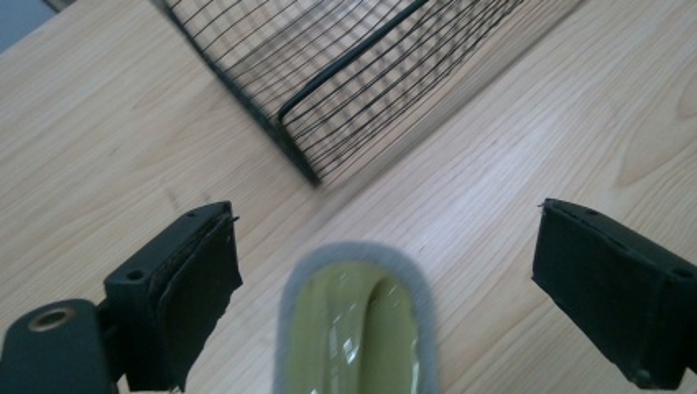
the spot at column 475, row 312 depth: 7.3 in.
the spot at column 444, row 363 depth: 7.1 in.
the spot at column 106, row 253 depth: 9.6 in.
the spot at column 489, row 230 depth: 7.9 in.
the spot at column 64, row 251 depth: 9.9 in.
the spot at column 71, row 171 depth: 11.0 in.
